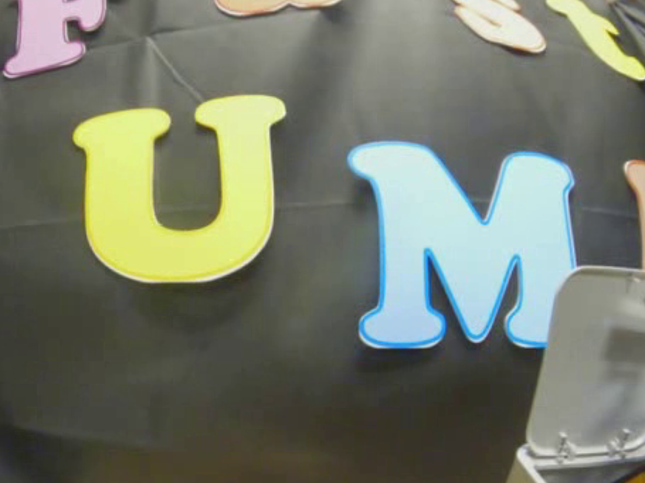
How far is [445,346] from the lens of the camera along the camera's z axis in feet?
2.139

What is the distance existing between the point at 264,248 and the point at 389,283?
0.189 meters

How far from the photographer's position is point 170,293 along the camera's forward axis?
0.636 metres

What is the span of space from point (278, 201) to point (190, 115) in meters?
0.210

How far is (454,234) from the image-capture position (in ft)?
2.195

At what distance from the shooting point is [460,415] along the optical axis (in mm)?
642

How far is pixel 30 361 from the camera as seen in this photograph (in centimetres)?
60.9

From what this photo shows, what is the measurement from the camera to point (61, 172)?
0.654 meters

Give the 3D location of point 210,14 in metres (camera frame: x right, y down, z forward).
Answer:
(-0.142, -0.465, 0.710)

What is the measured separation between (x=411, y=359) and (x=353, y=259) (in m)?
0.182

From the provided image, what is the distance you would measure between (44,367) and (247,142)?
532 millimetres

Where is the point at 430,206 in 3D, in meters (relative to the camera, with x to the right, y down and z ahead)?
(0.165, -0.064, 0.673)

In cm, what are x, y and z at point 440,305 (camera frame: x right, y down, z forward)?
(17.8, 9.4, 65.7)

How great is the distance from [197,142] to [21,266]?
1.235 feet

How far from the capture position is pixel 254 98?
682 millimetres

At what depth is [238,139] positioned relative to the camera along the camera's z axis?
0.671 metres

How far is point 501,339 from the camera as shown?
0.653m

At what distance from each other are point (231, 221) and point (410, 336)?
0.319 metres
